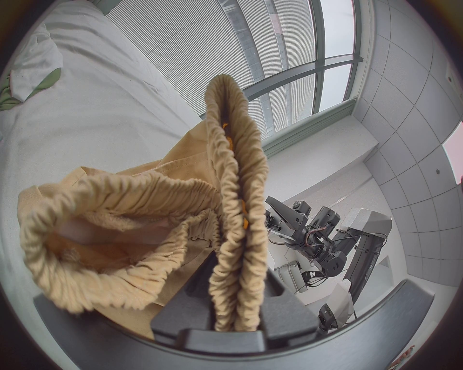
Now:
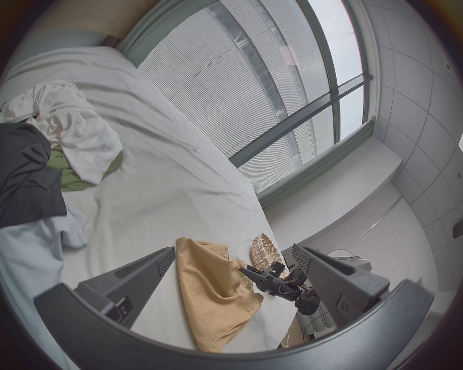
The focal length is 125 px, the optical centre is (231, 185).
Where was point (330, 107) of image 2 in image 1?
[313, 76]
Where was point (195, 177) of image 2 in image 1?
[149, 113]
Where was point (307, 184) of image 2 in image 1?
[280, 152]
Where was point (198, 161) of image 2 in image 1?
[157, 101]
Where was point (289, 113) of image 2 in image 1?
[266, 75]
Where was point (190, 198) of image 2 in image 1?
[137, 131]
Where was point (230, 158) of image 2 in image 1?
[200, 116]
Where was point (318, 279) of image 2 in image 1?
on the gripper
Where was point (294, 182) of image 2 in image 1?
[267, 148]
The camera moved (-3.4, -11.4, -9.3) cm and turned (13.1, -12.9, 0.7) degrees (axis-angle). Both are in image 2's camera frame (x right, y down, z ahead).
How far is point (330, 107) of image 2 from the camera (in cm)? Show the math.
Same point in image 1: (313, 76)
Lens distortion: too large to triangulate
Depth: about 120.7 cm
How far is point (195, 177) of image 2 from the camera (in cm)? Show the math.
Same point in image 1: (149, 113)
Lens distortion: too large to triangulate
Depth: about 52.1 cm
